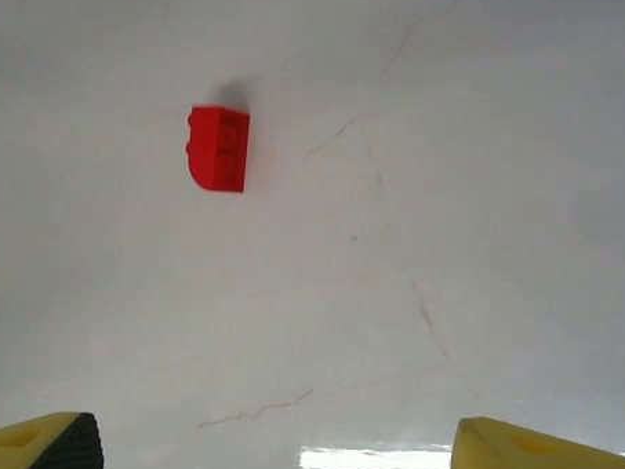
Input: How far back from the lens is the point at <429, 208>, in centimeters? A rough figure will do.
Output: 28 cm
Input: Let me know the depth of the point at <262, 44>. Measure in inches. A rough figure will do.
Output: 12 in
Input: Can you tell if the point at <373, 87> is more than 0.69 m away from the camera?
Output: nope
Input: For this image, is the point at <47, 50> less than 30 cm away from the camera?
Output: nope
